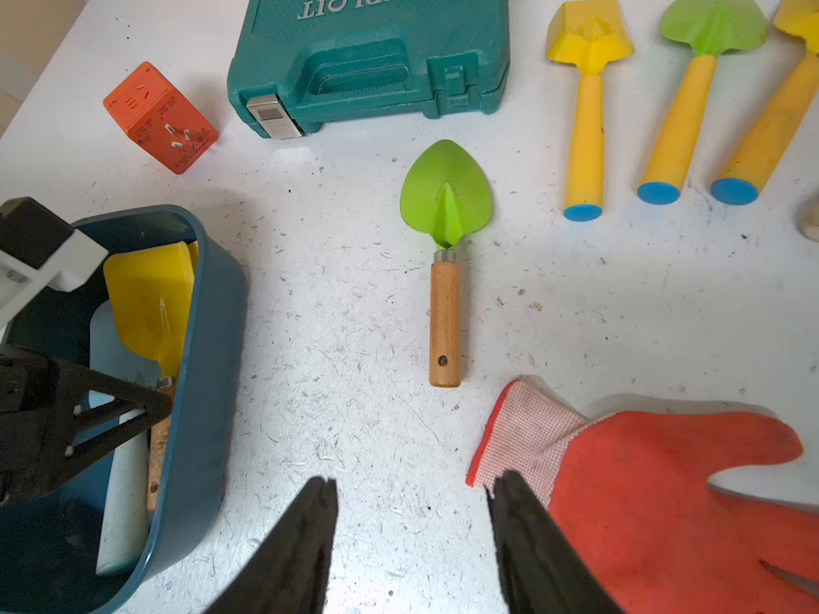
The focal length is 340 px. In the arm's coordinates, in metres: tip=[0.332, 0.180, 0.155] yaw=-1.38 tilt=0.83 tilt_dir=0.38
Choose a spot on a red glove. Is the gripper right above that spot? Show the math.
Red glove: pixel (679, 506)
Where the gripper would land: (451, 461)
Error right in the picture ≈ 0.121 m
Error up in the picture ≈ -0.017 m
Picture right, in the arm's axes = (cos(yaw), sin(yaw)) = (cos(-1.38), sin(-1.38)) = (0.190, -0.982)
Picture up, in the arm's axes = (-sin(yaw), cos(yaw)) = (0.982, 0.190)
Move = error right · picture right + error up · picture up = 0.121 · (0.190, -0.982) + (-0.017) · (0.982, 0.190) = (0.006, -0.122) m
Goal = tip + move = (0.332, 0.180) + (0.006, -0.122) = (0.338, 0.058) m
Length of the move = √(0.006² + (-0.122)²) = 0.122 m
Lined up (within 0.02 m)? 0.122 ≥ 0.02, so no
